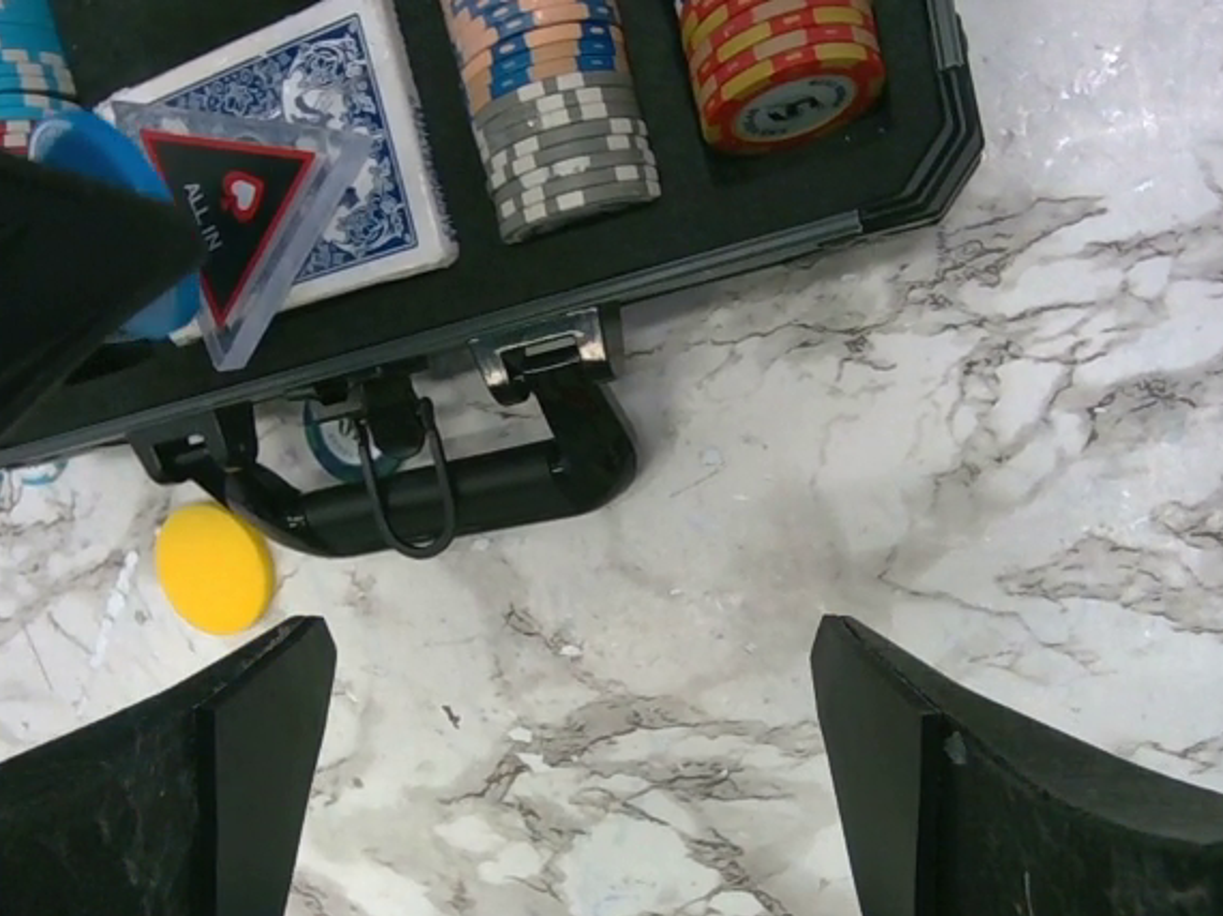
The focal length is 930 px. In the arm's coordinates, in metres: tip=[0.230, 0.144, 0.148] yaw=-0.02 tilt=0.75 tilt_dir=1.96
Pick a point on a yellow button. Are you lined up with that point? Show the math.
Yellow button: at (213, 563)
Spot straight below the gripper: (753, 498)
Error right in the image ≈ -0.198 m
Error up in the image ≈ -0.034 m
Image right, in the arm's axes = (cos(yaw), sin(yaw)) = (cos(-0.02), sin(-0.02)) = (1.000, -0.020)
Image up, in the arm's axes = (-sin(yaw), cos(yaw)) = (0.020, 1.000)
Move = error right * image right + error up * image up = -0.198 * (1.000, -0.020) + (-0.034) * (0.020, 1.000) = (-0.199, -0.030) m
New position = tip + move = (0.230, 0.144) + (-0.199, -0.030) = (0.031, 0.114) m
Length of the move = sqrt((-0.199)^2 + (-0.030)^2) = 0.201 m
Lined up (within 0.02 m)? 0.201 >= 0.02, so no
